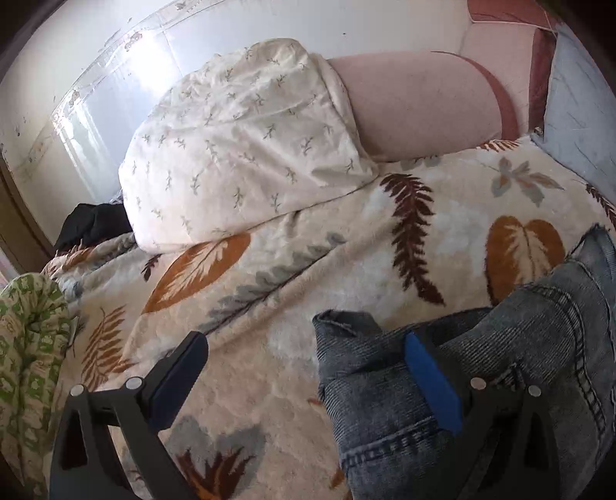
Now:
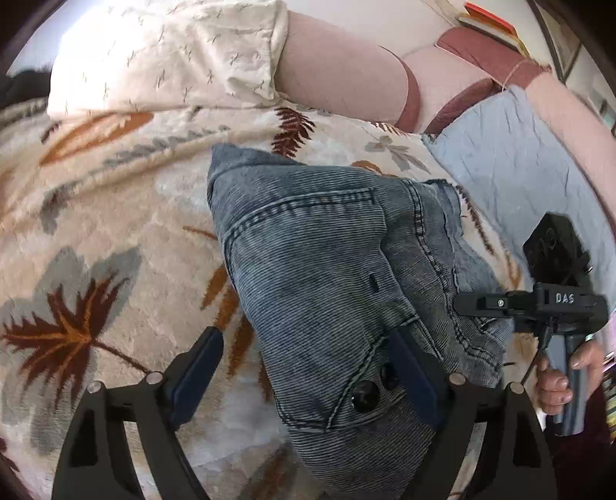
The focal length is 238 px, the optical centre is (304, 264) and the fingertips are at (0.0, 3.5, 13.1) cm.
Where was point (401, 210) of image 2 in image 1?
[558, 368]
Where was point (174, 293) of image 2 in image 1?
[302, 473]
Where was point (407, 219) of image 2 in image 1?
[565, 373]
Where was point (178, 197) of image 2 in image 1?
[297, 360]
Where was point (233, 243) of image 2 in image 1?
[349, 470]
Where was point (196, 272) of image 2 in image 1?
[325, 452]
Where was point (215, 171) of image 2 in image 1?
[324, 372]
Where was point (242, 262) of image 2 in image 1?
[357, 494]
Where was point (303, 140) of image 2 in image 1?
[426, 220]
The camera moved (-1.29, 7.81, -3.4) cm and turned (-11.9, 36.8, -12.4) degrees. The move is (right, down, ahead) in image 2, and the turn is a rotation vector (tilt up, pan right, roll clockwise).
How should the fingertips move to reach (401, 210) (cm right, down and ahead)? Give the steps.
In image 1: (558, 368)
Lens distortion: too large to triangulate
Depth ≈ 14.4 cm
Right of the camera ≈ 6.4 cm
Down from the camera ≈ -3.6 cm
From the fingertips = (right, down, depth) - fingertips = (6.4, -3.6, 14.4) - (0.0, 3.5, 13.1) = (6.4, -7.1, 1.3) cm
Between the fingers? no
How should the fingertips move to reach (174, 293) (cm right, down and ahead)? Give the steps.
In image 1: (302, 473)
Lens distortion: too large to triangulate
Depth ≈ 13.0 cm
Right of the camera ≈ -8.0 cm
Down from the camera ≈ 1.7 cm
From the fingertips = (right, down, depth) - fingertips = (-8.0, 1.7, 13.0) - (0.0, 3.5, 13.1) = (-8.0, -1.8, -0.1) cm
Between the fingers? no
